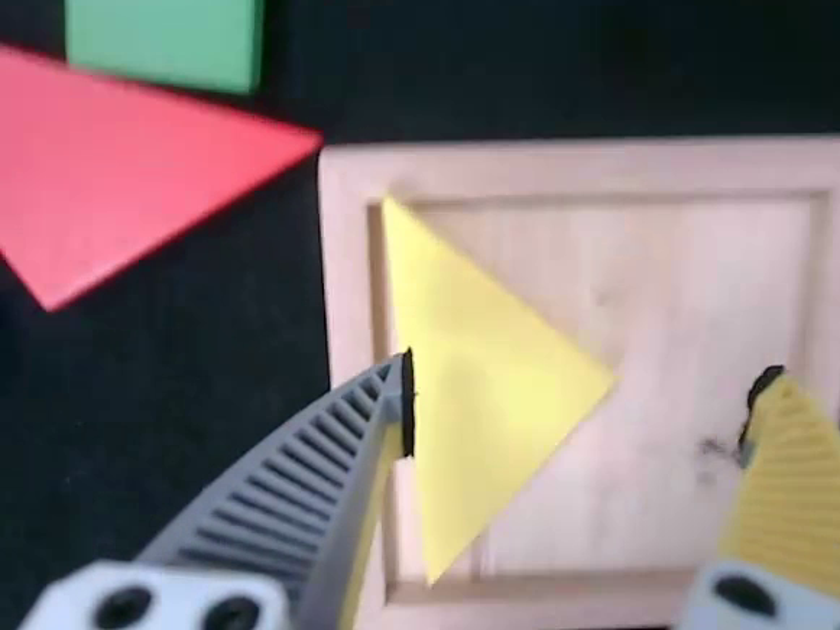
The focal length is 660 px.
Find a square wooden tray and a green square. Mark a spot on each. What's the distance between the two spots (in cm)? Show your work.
Square wooden tray: pixel (606, 168), depth ≈ 13.8 cm
Green square: pixel (166, 10), depth ≈ 12.6 cm
Difference across the image ≈ 9.1 cm
Depth difference = 13.8 - 12.6 = 1.2 cm
Distance = √(difference across the image² + depth difference²) = √(9.1² + 1.2²) = 9.2 cm
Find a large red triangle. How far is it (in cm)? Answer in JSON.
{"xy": [132, 177], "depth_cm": 13.6}
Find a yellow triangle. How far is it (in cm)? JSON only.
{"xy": [485, 377], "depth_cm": 14.7}
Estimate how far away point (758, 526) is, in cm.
8.5
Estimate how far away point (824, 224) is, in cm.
14.7
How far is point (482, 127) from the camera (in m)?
0.139
